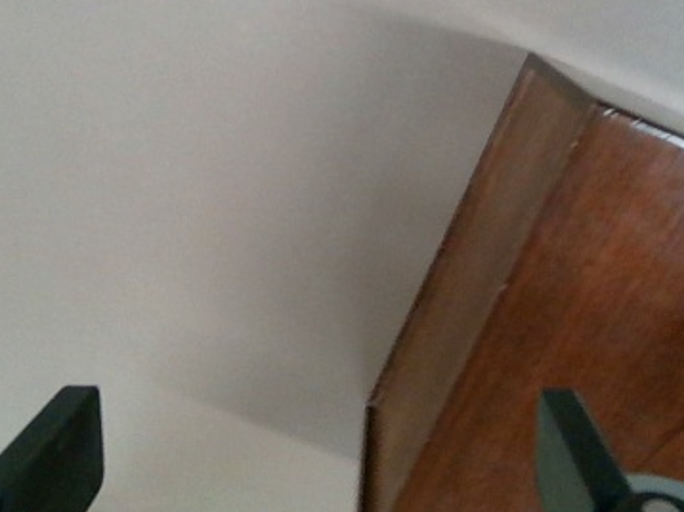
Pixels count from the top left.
> Left or right: which way must the jaws travel to line up with the point seen at (665, 331)?
right
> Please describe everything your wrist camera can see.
Two dark gripper fingers poke in at the lower left and lower right, set well apart. A plain, pale surface with soft shadows fills most of the left and the top of the view. On the right is a slanted reddish-brown wooden-looking piece with a raised border, and a bit of a pale rounded part shows in the bottom right corner.
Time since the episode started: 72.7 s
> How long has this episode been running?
72.7 seconds
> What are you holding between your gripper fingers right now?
I don't appear to be holding anything; the space between the fingers looks empty.
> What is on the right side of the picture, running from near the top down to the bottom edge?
It is a reddish-brown panel that looks like wood, with a raised edge along its left side.
> How far does the hand need to go straight ahead to be even with the point seen at (665, 331)? I need it in centimeters.
24.0
